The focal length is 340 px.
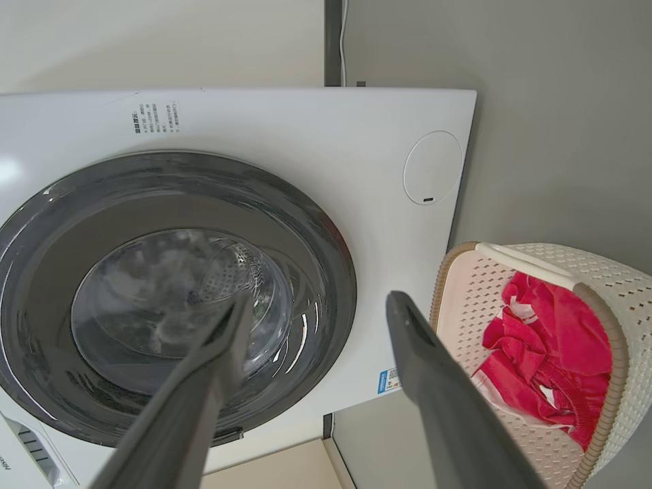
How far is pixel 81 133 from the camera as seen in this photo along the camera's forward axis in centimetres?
34.0

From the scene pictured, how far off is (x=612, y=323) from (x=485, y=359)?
274 millimetres

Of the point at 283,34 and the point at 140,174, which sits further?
the point at 283,34

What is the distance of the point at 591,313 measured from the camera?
1.034ft

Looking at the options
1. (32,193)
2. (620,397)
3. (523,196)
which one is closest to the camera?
(620,397)

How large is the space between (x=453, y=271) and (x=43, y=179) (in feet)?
1.55

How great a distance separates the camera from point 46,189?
321mm

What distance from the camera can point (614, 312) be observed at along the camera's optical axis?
9.82 inches

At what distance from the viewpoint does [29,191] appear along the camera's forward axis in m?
0.33

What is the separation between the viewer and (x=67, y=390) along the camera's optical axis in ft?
1.29

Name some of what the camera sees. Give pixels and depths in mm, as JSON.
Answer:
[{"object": "basket", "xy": [645, 288], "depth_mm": 291}]

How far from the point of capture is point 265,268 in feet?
1.61

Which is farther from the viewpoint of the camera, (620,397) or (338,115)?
(338,115)

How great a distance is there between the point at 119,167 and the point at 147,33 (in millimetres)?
479

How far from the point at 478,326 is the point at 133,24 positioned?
2.683 feet

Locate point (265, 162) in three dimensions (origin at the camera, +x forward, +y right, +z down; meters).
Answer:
(0.431, -0.078, -0.104)

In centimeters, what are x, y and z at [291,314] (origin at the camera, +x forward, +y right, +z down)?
(51.7, -5.6, 11.1)

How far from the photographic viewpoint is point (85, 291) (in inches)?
15.31
